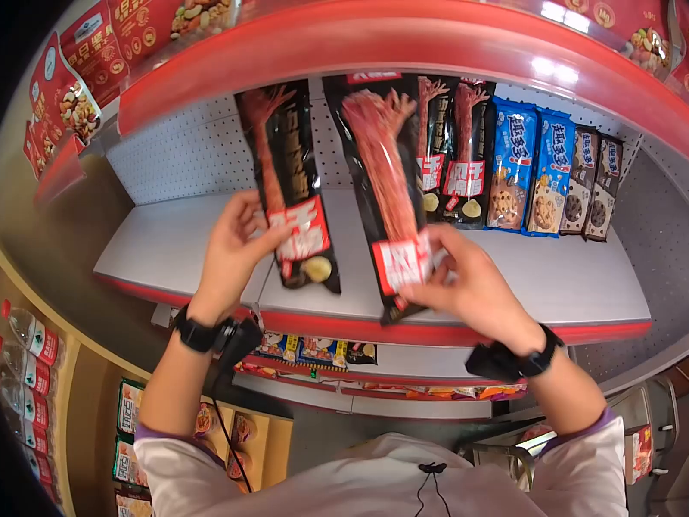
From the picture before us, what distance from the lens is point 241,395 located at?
1456mm

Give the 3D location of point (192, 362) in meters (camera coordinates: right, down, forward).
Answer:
(-0.164, 0.105, 0.230)

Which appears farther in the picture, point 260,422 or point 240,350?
point 260,422

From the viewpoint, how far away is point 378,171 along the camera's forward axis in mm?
186

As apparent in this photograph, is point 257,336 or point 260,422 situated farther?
point 260,422

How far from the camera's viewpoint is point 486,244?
1.306 ft

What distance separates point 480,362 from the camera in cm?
23.2

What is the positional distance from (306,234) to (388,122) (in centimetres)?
13.7

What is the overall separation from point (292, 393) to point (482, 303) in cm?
136.4

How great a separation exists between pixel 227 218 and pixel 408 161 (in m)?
0.175

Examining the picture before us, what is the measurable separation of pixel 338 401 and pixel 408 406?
14.60 inches

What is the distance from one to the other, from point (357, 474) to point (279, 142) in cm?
44.0

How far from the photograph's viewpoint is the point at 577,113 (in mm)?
269

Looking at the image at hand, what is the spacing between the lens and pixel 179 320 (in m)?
0.229

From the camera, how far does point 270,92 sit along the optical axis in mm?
193

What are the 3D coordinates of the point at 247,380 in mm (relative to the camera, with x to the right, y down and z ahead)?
(-596, 706, 1378)

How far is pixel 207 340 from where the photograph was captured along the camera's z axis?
0.791 feet

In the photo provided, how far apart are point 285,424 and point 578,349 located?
1526 millimetres

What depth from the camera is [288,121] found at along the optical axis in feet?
0.678

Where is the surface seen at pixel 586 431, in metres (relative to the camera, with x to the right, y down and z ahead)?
(0.259, 0.195, 0.149)
